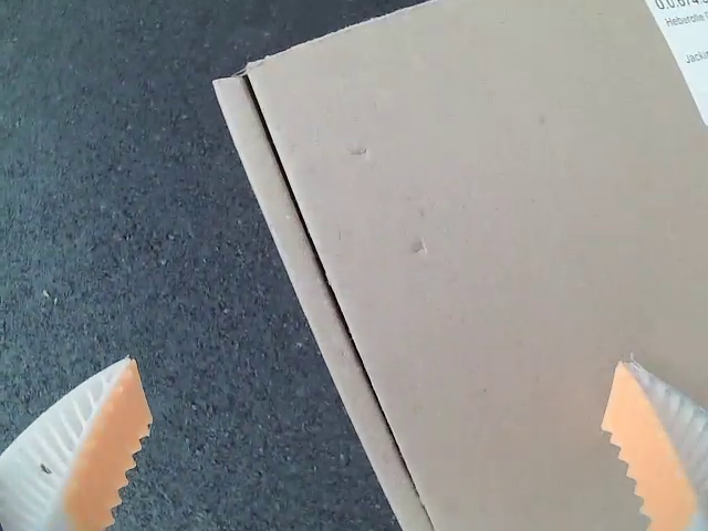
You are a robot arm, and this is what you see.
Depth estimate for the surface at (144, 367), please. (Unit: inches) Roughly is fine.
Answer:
8 in
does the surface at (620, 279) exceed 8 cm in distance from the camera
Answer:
Yes
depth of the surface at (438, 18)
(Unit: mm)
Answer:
115 mm
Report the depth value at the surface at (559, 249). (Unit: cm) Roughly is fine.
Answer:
12 cm
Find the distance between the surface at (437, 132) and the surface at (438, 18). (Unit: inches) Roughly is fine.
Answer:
1 in
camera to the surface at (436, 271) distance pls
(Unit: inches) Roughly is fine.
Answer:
5 in
